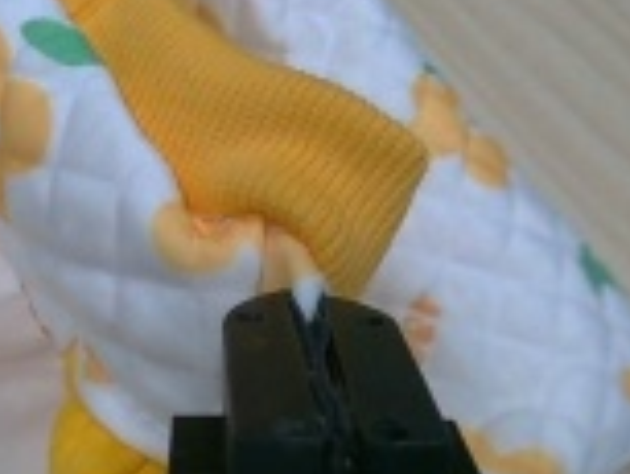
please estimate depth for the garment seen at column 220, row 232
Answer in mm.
Somewhere near 100 mm.

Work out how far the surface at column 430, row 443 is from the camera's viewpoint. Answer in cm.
Roughly 7.6 cm.

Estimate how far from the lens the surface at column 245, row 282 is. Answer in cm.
10.0 cm or so.

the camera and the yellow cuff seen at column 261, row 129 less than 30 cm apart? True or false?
True

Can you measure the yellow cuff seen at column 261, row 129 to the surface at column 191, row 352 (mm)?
Straight line: 27 mm.

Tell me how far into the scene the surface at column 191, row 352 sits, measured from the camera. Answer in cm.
I'd say 10.3 cm.

